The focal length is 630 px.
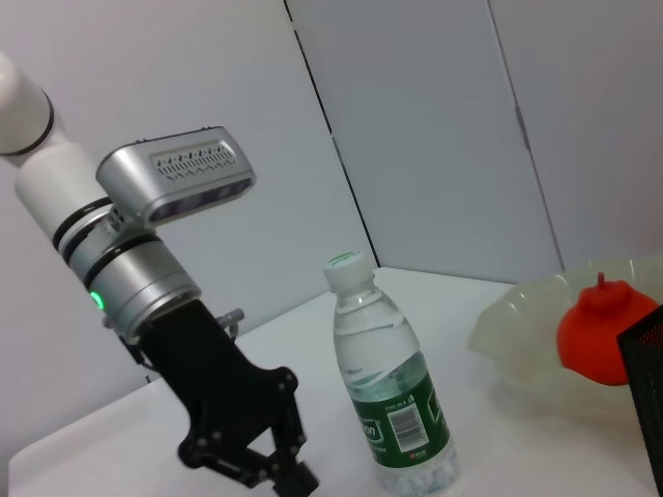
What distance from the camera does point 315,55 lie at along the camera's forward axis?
3.086 feet

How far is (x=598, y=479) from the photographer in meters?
0.405

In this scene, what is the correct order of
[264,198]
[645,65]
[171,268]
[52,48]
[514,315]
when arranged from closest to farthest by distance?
1. [171,268]
2. [645,65]
3. [514,315]
4. [52,48]
5. [264,198]

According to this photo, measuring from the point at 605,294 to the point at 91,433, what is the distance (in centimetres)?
62.4

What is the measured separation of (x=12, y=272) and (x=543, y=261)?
66.1cm

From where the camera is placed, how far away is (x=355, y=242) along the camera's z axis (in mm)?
1033

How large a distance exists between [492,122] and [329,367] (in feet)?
1.076

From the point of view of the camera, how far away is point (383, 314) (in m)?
0.432

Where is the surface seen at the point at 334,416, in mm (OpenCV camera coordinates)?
(-4, 161, 607)

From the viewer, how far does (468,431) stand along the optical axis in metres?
0.507

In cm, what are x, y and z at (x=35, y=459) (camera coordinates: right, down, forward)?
(-36.9, 25.5, 77.1)

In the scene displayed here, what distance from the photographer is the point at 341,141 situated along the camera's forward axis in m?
0.982

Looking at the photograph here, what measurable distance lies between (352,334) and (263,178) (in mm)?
564

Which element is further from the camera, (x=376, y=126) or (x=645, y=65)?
(x=376, y=126)

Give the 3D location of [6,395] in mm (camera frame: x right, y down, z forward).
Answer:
(-432, 189, 825)

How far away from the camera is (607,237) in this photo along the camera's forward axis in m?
0.613

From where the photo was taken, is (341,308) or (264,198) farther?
(264,198)

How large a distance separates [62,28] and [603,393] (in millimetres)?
768

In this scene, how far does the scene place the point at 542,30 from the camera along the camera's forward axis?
0.578m

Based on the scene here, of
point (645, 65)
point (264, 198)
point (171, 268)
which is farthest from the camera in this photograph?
point (264, 198)

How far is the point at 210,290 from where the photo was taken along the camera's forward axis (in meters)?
0.935

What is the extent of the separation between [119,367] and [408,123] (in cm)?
52.2

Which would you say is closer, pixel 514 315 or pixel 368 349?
pixel 368 349
